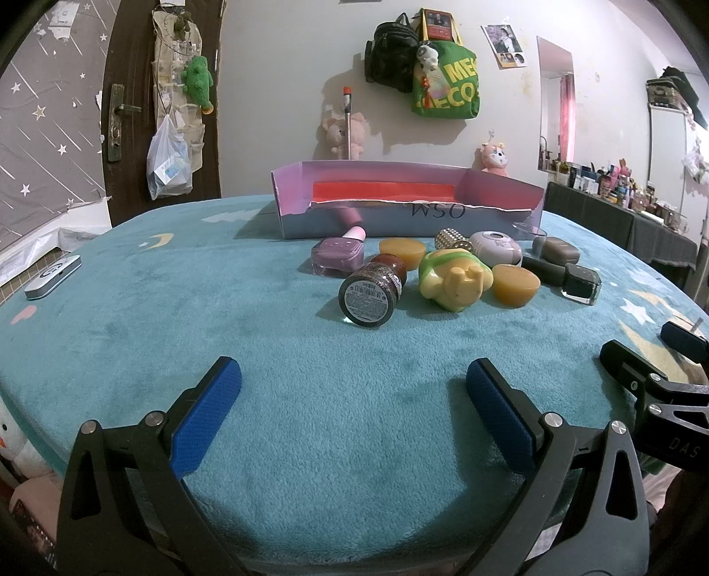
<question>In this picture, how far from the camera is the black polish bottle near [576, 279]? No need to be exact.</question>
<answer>Approx. 16 centimeters</answer>
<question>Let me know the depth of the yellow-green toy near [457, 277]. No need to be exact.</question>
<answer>Approx. 14 centimeters</answer>
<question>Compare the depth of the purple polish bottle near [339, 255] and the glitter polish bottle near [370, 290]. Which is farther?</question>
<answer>The purple polish bottle</answer>
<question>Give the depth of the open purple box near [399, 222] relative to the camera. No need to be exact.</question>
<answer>Approx. 26 centimeters</answer>
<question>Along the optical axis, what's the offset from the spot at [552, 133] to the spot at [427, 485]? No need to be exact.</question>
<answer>Approx. -291 centimeters</answer>
